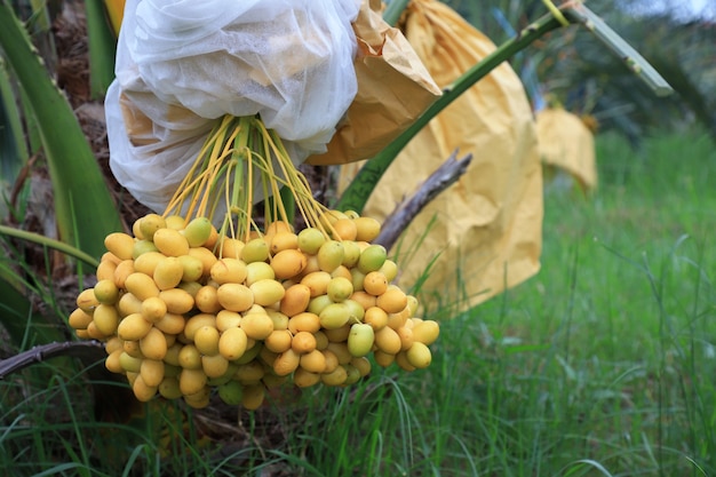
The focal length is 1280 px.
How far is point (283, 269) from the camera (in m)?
1.470
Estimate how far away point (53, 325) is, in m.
1.878
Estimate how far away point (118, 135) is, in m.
1.670
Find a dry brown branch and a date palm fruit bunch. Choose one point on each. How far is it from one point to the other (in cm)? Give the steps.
Dry brown branch: at (422, 198), depth: about 207.4 cm
Date palm fruit bunch: at (247, 286), depth: about 145.1 cm
Gap in the image plane: about 25.8 cm
Depth gap = 207.4 - 145.1 = 62.3 cm
Distance = sqrt(gap in the image plane^2 + depth gap^2) = sqrt(25.8^2 + 62.3^2) = 67.4 cm
